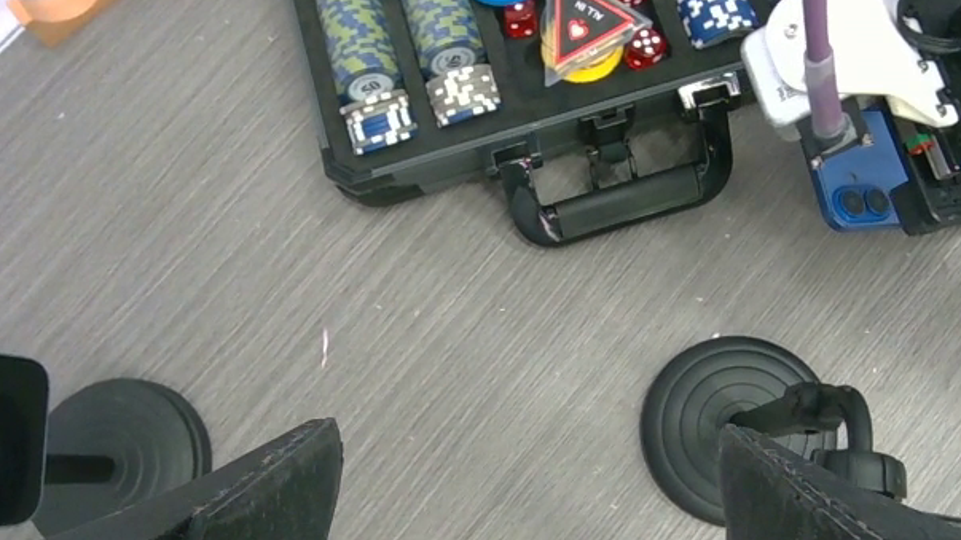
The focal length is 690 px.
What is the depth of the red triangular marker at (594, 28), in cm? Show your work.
Physical span: about 6.1 cm
Endpoints: (544, 28), (647, 28)
Span in the image = 647 - 544 = 103 px
Depth = focal length * physical span / span in the image = 690 * 6.1 / 103 = 40.9 cm
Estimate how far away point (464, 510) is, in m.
0.41
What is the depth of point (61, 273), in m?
0.45
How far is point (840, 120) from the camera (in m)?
0.25
